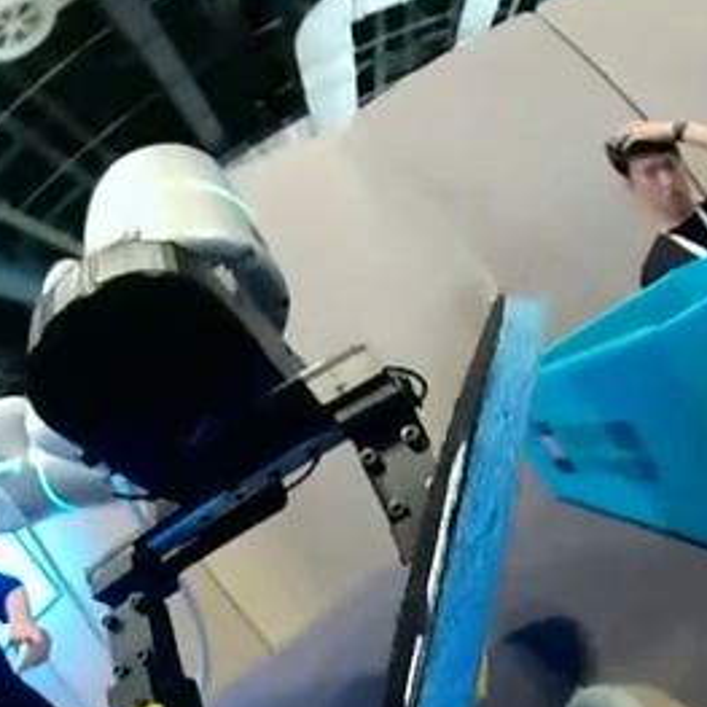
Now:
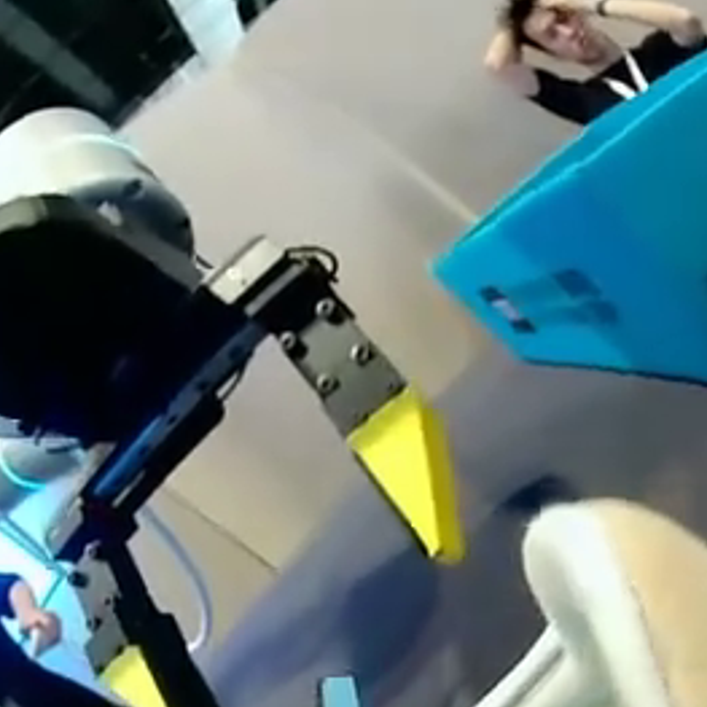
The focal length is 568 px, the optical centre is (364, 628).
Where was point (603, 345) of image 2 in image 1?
[637, 499]
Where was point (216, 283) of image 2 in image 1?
[313, 380]
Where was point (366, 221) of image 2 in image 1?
[439, 326]
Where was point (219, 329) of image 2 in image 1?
[304, 425]
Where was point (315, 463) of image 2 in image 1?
[334, 557]
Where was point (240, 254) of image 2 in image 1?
[341, 358]
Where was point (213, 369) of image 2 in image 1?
[288, 460]
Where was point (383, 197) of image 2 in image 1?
[456, 306]
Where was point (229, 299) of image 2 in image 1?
[323, 400]
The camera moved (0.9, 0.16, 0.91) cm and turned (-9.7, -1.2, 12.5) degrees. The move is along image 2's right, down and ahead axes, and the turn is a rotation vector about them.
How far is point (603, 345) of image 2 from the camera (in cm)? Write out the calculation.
Same point in image 1: (637, 499)
Lens distortion: too large to triangulate
Depth: about 33.3 cm
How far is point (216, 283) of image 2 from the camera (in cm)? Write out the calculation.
Same point in image 1: (313, 380)
Lens distortion: too large to triangulate
Depth: about 13.9 cm
